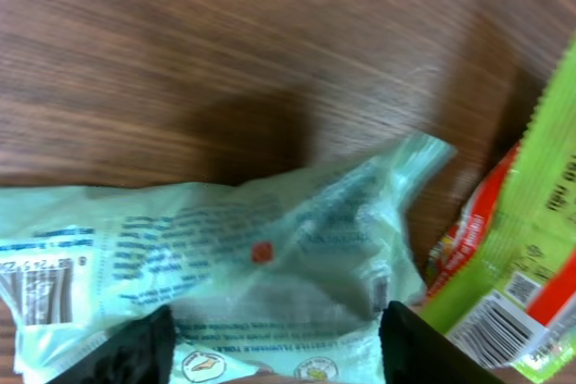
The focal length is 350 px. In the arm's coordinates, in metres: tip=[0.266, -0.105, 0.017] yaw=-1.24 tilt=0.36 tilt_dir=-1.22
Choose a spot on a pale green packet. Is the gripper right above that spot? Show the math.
Pale green packet: pixel (271, 256)
Going straight down, the gripper lands at: (274, 321)
Offset right in the image ≈ 0.000 m
Offset up in the image ≈ 0.020 m
Image right, in the arm's axes = (cos(yaw), sin(yaw)) = (cos(-1.24), sin(-1.24)) = (0.325, -0.946)
Image up, in the arm's axes = (-sin(yaw), cos(yaw)) = (0.946, 0.325)
Move = offset right × image right + offset up × image up = 0.000 × (0.325, -0.946) + 0.020 × (0.946, 0.325) = (0.019, 0.007) m
New position = tip + move = (0.266, -0.105) + (0.019, 0.007) = (0.285, -0.098) m
Length of the move = √(0.019² + 0.007²) = 0.02025 m
Lined up (within 0.02 m)? 0.02025 ≥ 0.02, so no
